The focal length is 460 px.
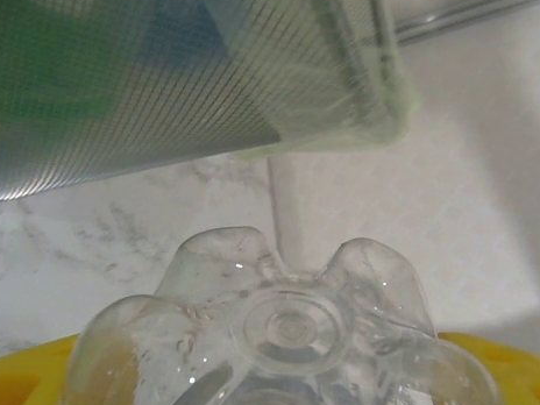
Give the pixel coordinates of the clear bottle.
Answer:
[281, 378]

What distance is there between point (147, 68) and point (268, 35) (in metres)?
0.06

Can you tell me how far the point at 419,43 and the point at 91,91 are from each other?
2.557 feet

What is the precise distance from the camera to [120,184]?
1.518 feet

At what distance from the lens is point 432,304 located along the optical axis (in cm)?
75.6

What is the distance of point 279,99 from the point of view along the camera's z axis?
178mm

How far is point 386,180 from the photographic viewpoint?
826 millimetres

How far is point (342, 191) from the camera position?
857 millimetres

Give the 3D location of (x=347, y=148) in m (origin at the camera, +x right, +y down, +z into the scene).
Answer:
(0.038, -0.027, 0.226)

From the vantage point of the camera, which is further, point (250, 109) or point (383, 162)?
point (383, 162)

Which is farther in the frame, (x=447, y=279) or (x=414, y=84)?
(x=414, y=84)

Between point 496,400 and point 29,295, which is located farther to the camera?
point 29,295

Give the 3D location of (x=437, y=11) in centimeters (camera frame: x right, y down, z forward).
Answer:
(29.8, -34.2, 81.0)

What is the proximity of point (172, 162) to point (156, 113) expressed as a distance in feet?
0.21

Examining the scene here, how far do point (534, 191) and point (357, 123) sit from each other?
0.66 m

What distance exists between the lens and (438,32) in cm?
82.4

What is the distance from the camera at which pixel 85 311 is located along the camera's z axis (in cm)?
38.6

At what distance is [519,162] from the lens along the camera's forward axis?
0.74 m
